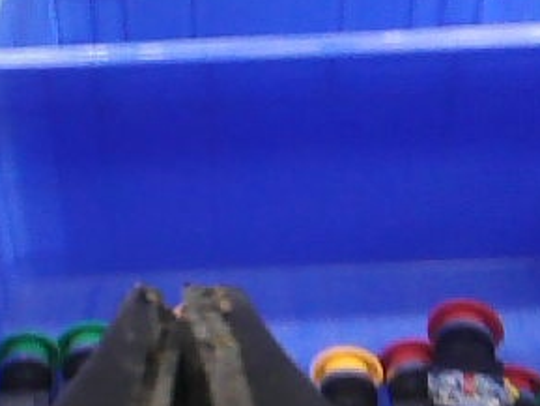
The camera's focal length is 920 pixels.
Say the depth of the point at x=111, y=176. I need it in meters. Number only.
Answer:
0.541
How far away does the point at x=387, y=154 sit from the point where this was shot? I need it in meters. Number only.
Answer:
0.555
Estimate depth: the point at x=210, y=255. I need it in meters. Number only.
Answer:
0.583
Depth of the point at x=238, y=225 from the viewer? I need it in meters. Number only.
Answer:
0.572
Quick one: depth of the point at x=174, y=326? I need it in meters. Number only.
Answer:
0.103
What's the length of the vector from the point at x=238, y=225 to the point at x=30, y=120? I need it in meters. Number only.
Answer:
0.144
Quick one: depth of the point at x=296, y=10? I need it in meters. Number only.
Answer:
0.817
